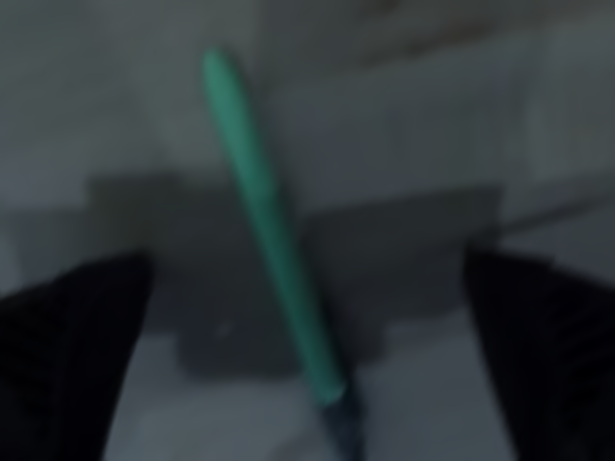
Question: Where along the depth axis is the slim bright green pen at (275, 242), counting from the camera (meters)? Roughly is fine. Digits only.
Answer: 0.20

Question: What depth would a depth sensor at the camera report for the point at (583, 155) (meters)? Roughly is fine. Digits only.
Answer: 0.21

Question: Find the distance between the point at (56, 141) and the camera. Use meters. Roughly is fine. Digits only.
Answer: 0.19

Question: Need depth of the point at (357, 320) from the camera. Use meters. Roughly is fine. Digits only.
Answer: 0.22

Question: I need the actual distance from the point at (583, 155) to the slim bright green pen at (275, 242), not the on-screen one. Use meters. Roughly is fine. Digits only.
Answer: 0.09

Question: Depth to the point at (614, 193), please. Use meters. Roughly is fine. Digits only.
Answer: 0.21

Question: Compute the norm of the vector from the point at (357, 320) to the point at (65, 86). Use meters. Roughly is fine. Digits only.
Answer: 0.11

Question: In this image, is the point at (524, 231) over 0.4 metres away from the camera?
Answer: No

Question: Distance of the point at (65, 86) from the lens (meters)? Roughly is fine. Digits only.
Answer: 0.18

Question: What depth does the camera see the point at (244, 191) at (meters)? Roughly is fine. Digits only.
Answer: 0.19

